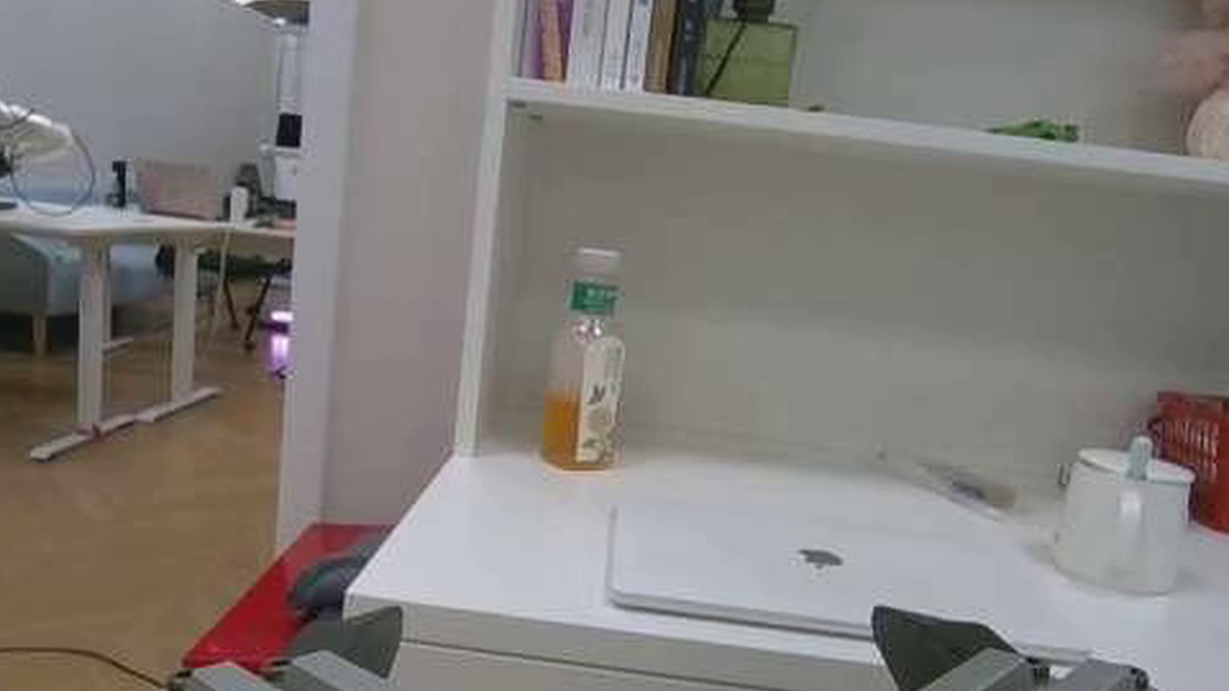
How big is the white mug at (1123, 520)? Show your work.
Actual size ≈ 12.1 cm
Edge pixels: (1107, 588), (1144, 439)
Apparent size = √((1144 − 1107)² + (588 − 439)²) = 154 px
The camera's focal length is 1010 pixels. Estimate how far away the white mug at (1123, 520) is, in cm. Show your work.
Depth = focal length × actual size ÷ apparent size = 1010 × 12.1 ÷ 154 = 79.4 cm
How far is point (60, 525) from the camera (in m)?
2.62
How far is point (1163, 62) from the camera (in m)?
0.98
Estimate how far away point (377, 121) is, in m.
1.13
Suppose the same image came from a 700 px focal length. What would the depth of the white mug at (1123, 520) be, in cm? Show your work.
Depth = focal length × actual size ÷ apparent size = 700 × 12.1 ÷ 154 = 55.0 cm
